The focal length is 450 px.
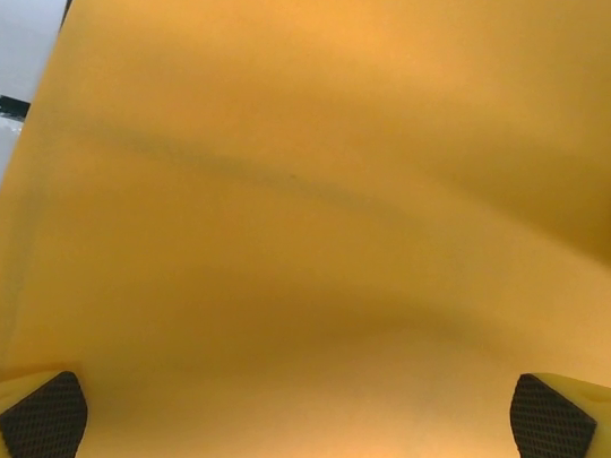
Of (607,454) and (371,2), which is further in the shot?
(371,2)

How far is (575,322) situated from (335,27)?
0.356ft

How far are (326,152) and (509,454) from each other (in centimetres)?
10.4

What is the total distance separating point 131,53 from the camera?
8.9 cm

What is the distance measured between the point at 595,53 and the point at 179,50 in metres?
0.11

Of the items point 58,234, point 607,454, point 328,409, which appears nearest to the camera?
point 607,454

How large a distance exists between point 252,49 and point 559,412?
9.2cm

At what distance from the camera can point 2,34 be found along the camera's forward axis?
0.08 m

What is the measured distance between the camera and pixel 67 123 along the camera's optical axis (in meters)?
0.09

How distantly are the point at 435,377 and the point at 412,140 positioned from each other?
0.06 m

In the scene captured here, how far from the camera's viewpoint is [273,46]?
98 millimetres

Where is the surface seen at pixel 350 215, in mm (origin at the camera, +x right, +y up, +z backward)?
(11, 3, -108)

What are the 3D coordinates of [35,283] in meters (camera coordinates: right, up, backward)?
(-0.055, -0.011, -0.089)

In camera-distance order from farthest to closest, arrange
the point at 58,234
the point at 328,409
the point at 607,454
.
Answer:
the point at 328,409
the point at 58,234
the point at 607,454

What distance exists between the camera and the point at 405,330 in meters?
0.12

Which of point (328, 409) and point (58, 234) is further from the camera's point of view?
point (328, 409)

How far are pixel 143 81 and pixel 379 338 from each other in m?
0.08

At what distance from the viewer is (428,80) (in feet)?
0.36

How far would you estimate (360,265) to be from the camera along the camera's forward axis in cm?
11.0

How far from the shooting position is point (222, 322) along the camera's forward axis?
4.01 inches

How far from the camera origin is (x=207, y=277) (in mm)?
100

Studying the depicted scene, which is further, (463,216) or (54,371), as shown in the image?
(463,216)

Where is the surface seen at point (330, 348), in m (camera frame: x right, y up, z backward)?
(0.006, -0.030, -0.111)
